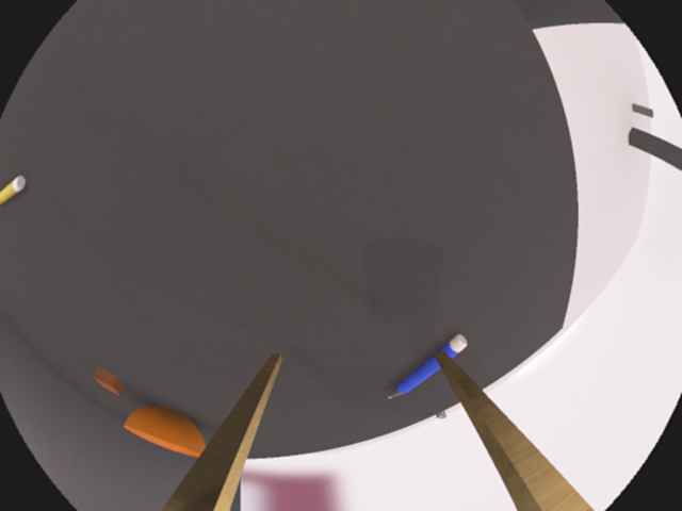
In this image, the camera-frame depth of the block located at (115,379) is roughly 145 millimetres.
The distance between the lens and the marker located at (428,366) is 150 millimetres.
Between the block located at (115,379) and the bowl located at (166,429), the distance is 86 millimetres.
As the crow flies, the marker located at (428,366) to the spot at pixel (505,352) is 124 millimetres.
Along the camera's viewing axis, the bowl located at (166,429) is 152 millimetres out.
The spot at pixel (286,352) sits 128 millimetres from the camera.
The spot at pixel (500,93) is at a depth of 61 millimetres.
